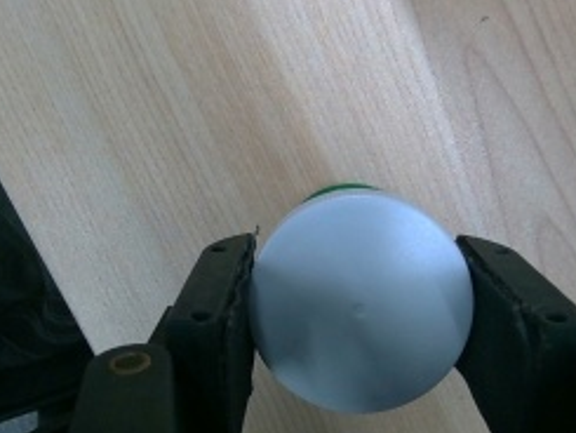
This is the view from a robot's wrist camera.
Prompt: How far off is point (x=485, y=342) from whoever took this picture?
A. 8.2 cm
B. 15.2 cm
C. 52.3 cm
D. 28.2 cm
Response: A

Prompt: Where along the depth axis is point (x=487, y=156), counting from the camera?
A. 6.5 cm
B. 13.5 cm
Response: B

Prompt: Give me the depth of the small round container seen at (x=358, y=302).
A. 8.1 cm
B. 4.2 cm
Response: A

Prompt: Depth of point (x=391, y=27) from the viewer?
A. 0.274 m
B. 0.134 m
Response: B

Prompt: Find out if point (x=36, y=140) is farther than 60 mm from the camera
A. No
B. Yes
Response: B

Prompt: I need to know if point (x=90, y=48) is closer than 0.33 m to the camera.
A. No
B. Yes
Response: B

